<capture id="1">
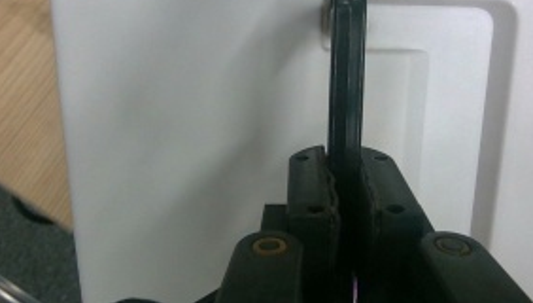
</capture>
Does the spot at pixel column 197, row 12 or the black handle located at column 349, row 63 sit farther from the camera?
the spot at pixel column 197, row 12

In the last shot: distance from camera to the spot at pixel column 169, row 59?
about 173 millimeters

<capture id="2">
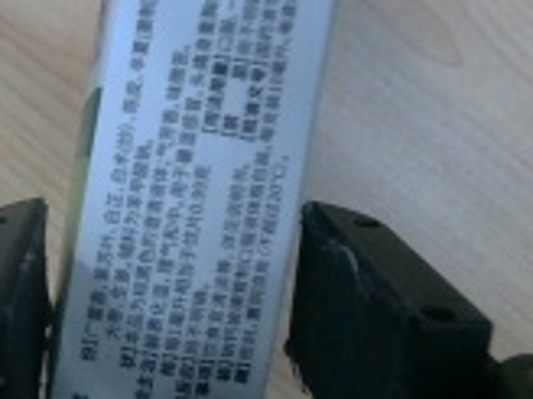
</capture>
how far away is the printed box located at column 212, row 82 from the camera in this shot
about 71 millimeters

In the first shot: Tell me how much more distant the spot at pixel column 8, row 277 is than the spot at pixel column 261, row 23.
about 767 millimeters

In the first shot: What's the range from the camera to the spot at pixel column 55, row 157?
about 215 millimeters

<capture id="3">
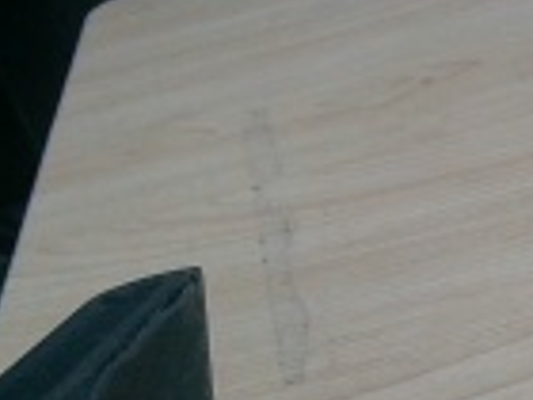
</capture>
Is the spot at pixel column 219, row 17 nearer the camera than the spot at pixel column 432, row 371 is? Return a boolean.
false

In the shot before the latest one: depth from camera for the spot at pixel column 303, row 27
about 77 millimeters

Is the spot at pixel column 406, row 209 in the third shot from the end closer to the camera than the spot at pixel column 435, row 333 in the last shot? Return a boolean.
true

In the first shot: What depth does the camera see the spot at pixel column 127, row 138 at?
about 180 millimeters

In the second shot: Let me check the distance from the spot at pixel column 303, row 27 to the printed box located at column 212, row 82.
about 13 millimeters

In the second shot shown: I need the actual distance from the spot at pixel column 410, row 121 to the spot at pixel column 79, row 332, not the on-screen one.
about 143 millimeters

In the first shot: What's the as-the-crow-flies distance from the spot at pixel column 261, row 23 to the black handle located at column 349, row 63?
about 85 millimeters

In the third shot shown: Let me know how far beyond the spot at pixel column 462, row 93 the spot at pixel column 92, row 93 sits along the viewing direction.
about 92 millimeters

